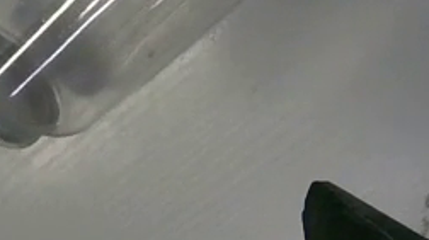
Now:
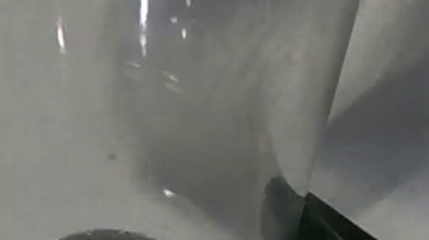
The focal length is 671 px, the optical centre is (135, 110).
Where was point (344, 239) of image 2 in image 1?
on the gripper
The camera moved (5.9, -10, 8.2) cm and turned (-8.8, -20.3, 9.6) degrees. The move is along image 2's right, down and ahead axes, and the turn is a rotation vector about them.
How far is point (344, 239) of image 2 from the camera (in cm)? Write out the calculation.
Same point in image 1: it moves with the camera, so can't triangulate
Estimated depth ≈ 10.6 cm
